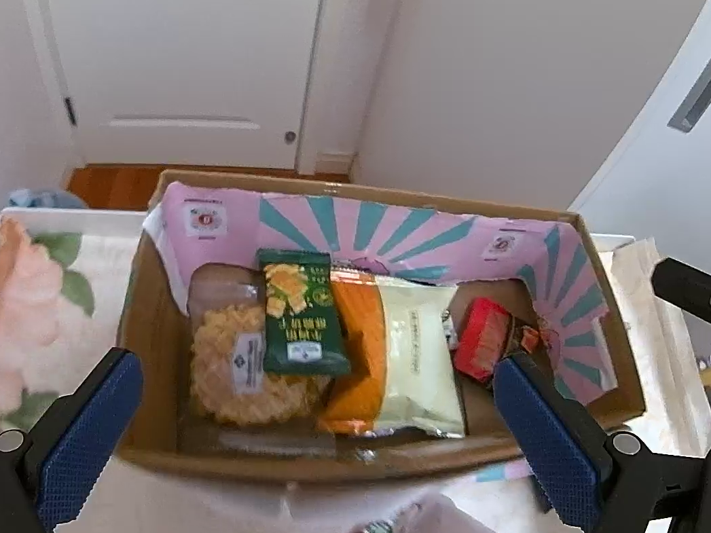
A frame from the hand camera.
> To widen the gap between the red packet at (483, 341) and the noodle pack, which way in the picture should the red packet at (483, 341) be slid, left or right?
right
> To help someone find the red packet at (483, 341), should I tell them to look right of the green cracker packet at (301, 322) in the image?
yes
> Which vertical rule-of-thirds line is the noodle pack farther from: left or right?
right
